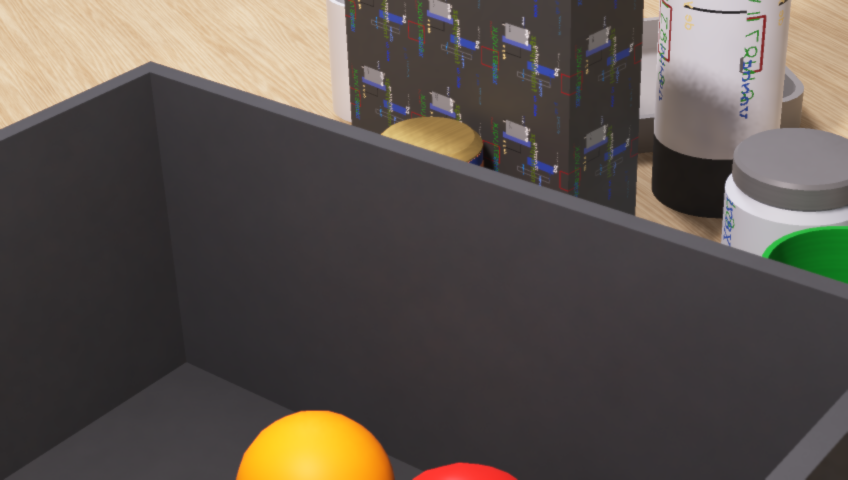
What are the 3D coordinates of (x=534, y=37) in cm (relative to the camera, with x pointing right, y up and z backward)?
(5.1, 9.4, -73.7)

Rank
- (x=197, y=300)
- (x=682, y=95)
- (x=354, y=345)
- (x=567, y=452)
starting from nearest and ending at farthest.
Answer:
(x=567, y=452) < (x=354, y=345) < (x=197, y=300) < (x=682, y=95)

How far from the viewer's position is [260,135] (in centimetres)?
72.7

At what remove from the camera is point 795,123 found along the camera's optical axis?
1.063 metres

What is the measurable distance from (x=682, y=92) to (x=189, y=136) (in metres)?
0.319

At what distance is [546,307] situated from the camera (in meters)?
0.659

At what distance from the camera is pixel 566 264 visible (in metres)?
0.642

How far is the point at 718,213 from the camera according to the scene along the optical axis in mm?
963

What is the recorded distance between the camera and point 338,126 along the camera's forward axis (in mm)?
700

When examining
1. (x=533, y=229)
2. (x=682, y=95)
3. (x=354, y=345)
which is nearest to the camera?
(x=533, y=229)

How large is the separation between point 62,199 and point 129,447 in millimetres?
129

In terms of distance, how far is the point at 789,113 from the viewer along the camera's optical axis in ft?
3.458

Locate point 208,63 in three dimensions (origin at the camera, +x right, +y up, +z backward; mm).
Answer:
(-162, 133, -1196)

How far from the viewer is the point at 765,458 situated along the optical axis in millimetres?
618

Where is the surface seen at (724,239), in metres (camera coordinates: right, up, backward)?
(0.156, 0.000, -0.822)

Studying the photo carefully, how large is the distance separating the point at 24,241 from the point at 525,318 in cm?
23.5

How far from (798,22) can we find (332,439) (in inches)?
27.57

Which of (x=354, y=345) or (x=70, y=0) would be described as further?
(x=70, y=0)

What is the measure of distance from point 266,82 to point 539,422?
0.537 m

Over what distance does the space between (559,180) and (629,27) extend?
8.0 cm

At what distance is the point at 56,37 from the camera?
125.0cm

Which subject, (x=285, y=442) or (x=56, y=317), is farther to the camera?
(x=56, y=317)

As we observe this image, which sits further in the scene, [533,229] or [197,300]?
[197,300]
